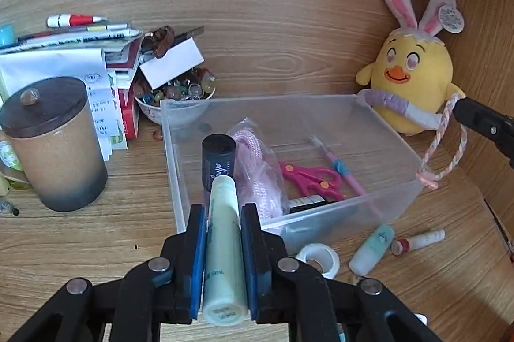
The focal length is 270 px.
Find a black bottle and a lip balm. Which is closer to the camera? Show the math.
Black bottle: at (219, 160), depth ≈ 19.9 cm
Lip balm: at (419, 241), depth ≈ 22.8 cm
Depths: 19.9 < 22.8
Closer to the camera: black bottle
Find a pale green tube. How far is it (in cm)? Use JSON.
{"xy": [224, 248], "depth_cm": 9.7}
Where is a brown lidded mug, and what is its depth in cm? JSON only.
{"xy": [53, 142], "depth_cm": 19.1}
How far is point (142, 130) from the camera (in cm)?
35.9
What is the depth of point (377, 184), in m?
0.31
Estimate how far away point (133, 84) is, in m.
0.32
